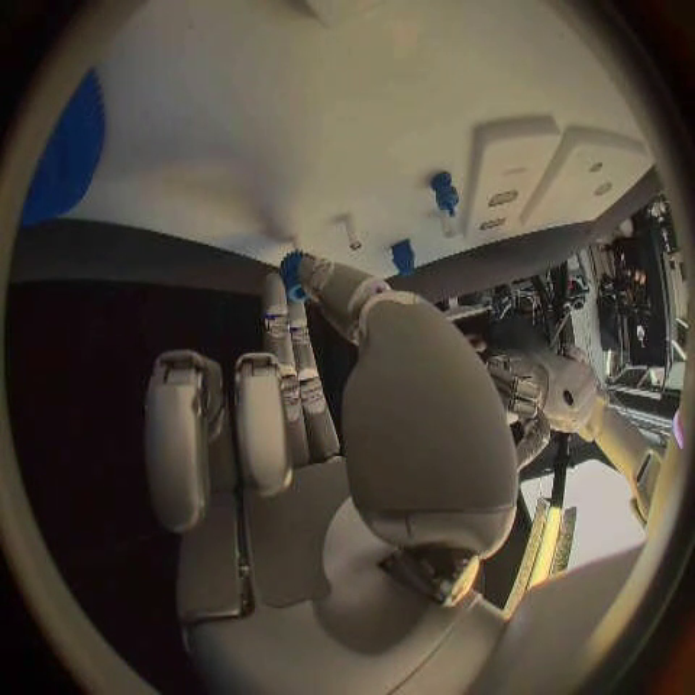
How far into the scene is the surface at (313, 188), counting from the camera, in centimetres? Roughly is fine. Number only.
9
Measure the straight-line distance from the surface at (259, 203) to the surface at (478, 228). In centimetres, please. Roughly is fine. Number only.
18
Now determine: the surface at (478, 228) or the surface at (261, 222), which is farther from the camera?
surface at (478, 228)
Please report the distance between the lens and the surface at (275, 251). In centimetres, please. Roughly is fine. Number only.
14
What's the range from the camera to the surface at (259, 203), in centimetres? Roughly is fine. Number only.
9
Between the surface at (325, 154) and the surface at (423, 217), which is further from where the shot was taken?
surface at (423, 217)
